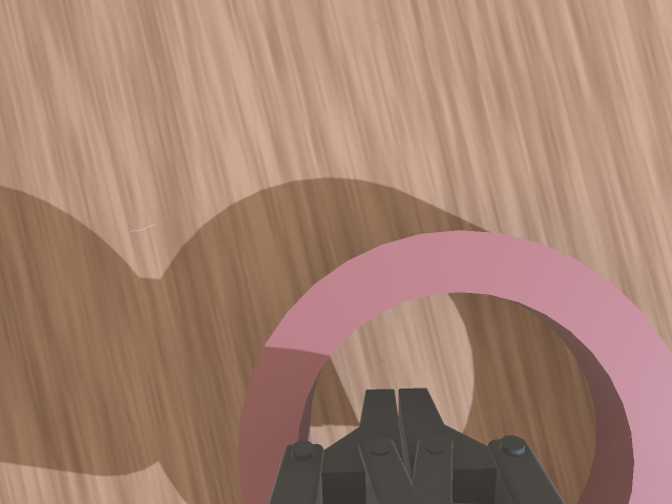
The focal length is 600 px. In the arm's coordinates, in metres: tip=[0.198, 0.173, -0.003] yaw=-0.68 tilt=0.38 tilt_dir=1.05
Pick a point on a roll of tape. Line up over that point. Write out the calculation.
Roll of tape: at (478, 266)
Where the gripper would land: (395, 412)
Offset right in the picture ≈ 0.019 m
Offset up in the picture ≈ 0.040 m
Picture right, in the arm's axes = (cos(yaw), sin(yaw)) = (cos(-0.68), sin(-0.68)) = (0.778, -0.629)
Picture up, in the arm's axes = (-sin(yaw), cos(yaw)) = (0.629, 0.778)
Move = offset right × picture right + offset up × picture up = 0.019 × (0.778, -0.629) + 0.040 × (0.629, 0.778) = (0.040, 0.019) m
Target = tip + move = (0.198, 0.173) + (0.040, 0.019) = (0.238, 0.192) m
Length of the move = √(0.040² + 0.019²) = 0.044 m
Lined up to begin with (within 0.02 m)? 0.044 ≥ 0.02, so no
